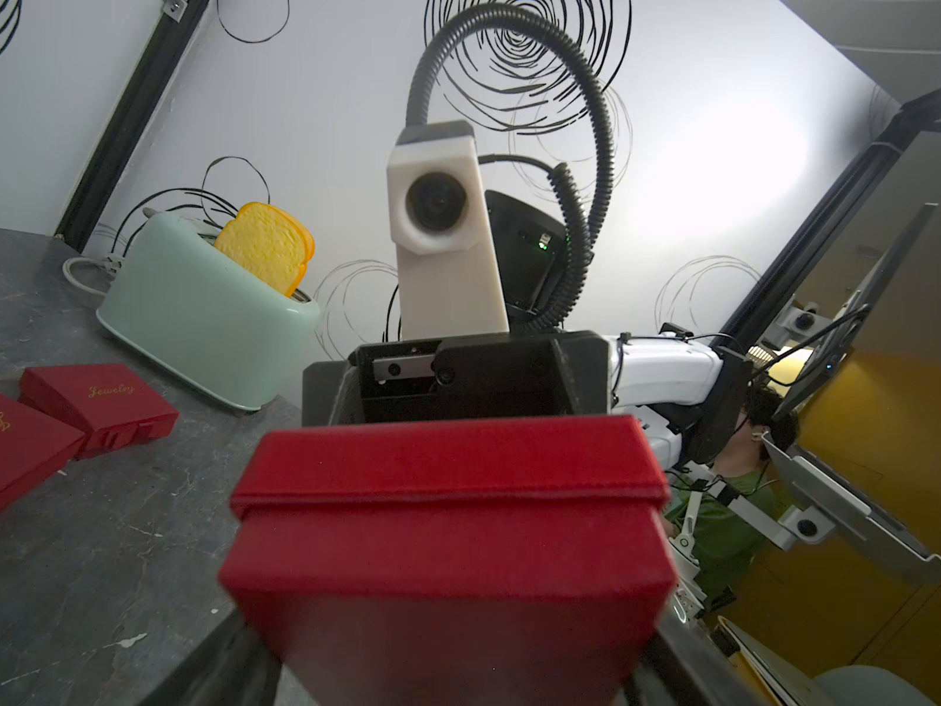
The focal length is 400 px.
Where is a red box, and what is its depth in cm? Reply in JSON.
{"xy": [522, 510], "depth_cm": 6.5}
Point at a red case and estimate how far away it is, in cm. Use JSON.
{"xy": [99, 398], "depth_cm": 35.5}
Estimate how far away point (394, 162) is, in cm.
13.4
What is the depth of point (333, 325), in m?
0.690
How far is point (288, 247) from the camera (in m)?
0.515
